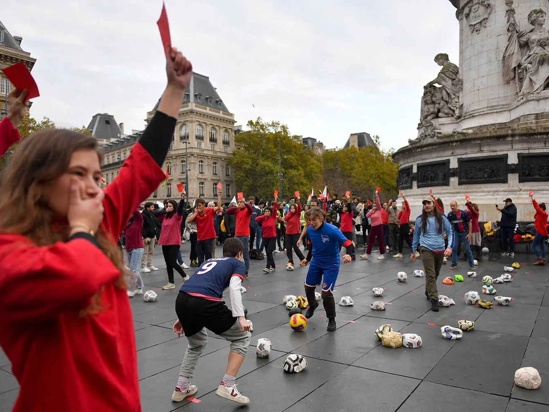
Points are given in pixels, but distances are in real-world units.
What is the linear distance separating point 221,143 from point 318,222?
210ft

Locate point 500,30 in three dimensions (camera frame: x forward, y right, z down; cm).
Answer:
(1750, 960, -745)

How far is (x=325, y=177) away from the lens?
6801cm

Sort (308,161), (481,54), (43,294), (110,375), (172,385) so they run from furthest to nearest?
(308,161) > (481,54) > (172,385) > (110,375) > (43,294)

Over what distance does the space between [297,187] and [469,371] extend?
2170 inches

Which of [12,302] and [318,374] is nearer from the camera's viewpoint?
[12,302]

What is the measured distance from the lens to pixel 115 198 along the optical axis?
65.4 inches

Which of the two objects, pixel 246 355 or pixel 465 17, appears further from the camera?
pixel 465 17

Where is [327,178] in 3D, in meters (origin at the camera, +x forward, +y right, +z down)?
(67.63, 8.61, -4.46)

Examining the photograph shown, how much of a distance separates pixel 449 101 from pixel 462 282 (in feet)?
40.8

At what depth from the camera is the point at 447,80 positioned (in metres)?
19.5

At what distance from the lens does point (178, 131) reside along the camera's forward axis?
215ft

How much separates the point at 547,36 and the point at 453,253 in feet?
36.4

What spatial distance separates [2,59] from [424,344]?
153 feet

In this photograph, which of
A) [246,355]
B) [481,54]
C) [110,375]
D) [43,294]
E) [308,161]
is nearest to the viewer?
[43,294]

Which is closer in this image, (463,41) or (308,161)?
(463,41)

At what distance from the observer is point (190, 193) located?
63099mm

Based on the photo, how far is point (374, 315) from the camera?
680cm

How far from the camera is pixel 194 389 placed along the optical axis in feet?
13.2

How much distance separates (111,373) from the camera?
1.46 meters

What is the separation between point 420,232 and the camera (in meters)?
7.77

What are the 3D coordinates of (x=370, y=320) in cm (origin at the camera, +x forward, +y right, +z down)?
(653, 151, 180)

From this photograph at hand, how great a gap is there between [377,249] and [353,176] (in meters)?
45.7
